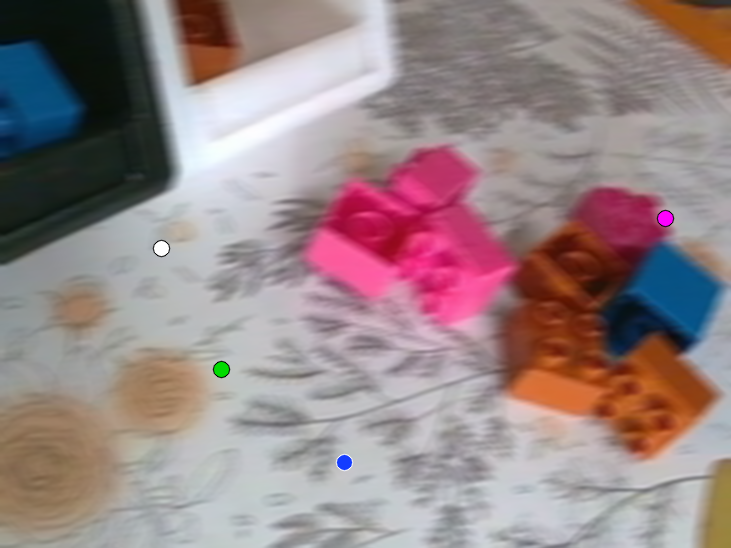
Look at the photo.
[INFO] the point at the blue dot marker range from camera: 31 cm
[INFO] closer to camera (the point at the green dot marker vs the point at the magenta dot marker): The point at the green dot marker
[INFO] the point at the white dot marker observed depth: 33 cm
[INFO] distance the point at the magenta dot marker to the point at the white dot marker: 24 cm
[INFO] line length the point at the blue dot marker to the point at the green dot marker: 5 cm
